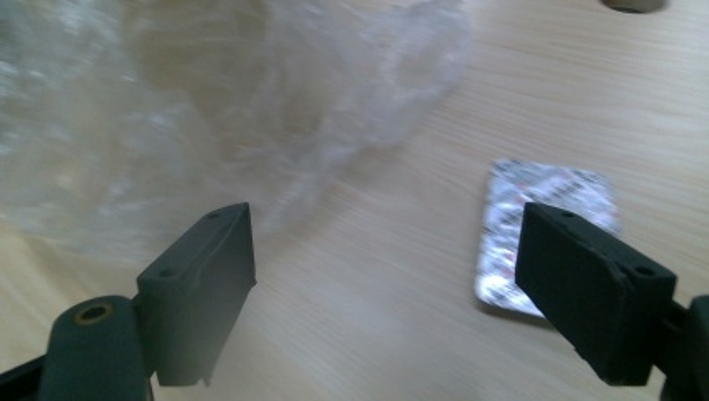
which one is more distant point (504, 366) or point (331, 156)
point (331, 156)
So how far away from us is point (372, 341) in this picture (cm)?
15.6
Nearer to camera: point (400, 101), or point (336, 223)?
point (336, 223)
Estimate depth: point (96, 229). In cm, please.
20.4
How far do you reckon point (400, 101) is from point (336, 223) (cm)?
10.3
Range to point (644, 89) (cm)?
23.6
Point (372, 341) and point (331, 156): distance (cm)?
11.3
